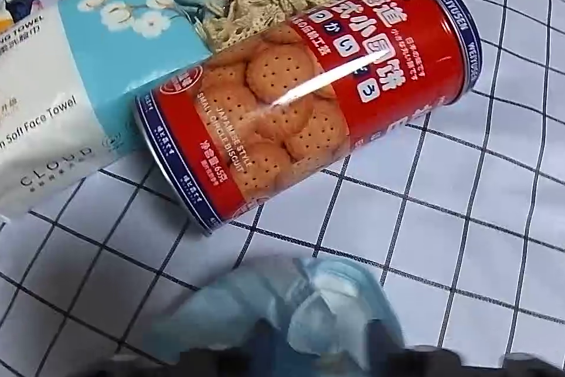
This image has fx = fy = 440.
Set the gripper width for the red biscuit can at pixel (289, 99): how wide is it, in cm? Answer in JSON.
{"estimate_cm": 6.3}
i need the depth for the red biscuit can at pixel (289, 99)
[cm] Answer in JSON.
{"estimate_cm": 16.5}
